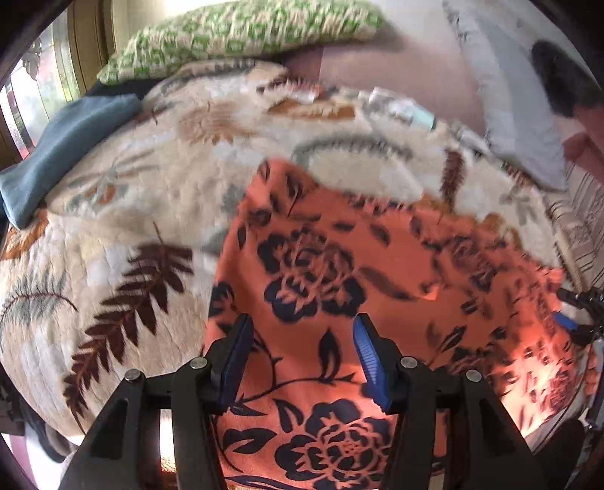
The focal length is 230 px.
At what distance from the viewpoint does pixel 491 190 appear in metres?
0.325

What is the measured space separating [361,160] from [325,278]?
20.1cm

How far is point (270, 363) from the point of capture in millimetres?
128

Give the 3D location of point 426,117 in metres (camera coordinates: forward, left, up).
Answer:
(0.377, -0.269, 0.307)

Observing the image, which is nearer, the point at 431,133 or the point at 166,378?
the point at 166,378

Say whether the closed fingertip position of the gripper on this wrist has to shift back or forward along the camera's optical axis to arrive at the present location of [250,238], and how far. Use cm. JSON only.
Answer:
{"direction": "forward", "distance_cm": 2.9}

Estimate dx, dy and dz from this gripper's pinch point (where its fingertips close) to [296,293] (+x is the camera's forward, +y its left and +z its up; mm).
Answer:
(19, 3, 12)

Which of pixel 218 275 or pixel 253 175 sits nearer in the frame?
pixel 218 275

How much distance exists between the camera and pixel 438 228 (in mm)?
216

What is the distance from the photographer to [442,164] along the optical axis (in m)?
0.322

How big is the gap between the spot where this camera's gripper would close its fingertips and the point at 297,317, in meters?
0.013

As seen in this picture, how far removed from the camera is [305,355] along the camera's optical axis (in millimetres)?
133

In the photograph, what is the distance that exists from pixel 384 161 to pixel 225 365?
1.017ft

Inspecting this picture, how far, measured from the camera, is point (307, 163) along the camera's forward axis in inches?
10.28

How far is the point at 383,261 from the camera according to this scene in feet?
0.573

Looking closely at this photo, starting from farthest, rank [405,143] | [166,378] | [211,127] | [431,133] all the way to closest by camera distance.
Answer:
[431,133] > [405,143] > [211,127] > [166,378]

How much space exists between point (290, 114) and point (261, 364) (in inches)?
14.08

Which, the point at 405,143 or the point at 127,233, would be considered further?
the point at 405,143

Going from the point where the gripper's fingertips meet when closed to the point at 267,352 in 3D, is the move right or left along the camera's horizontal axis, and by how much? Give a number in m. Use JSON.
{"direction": "left", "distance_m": 0.021}

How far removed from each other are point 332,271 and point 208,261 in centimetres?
9.5

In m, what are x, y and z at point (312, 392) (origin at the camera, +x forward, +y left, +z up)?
(0.120, -0.006, -0.079)

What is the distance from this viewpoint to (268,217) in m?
0.174

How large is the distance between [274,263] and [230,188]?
115mm

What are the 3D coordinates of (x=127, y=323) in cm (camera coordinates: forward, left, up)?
(13.5, 13.3, -5.0)

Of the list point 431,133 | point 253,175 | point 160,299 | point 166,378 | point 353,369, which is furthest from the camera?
point 431,133

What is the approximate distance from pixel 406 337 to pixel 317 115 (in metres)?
0.352

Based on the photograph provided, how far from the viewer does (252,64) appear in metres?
0.359
